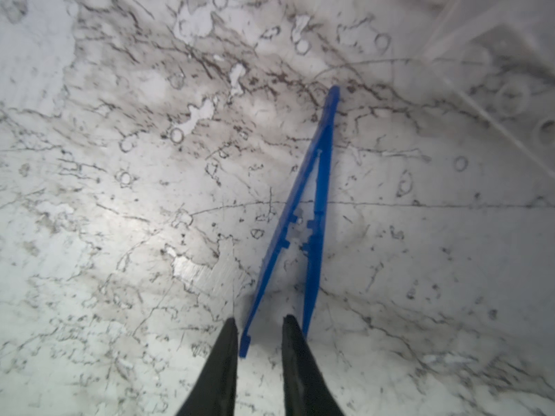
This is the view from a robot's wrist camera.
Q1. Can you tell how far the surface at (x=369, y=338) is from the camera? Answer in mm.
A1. 111 mm.

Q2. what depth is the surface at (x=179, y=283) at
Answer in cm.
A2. 9.8 cm.

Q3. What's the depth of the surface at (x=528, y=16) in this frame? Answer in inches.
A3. 3.5 in.

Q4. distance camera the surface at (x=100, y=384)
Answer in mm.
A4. 105 mm.

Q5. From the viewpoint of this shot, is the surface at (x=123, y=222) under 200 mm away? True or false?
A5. True.

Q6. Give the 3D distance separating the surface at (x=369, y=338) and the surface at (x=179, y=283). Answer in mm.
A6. 87 mm.

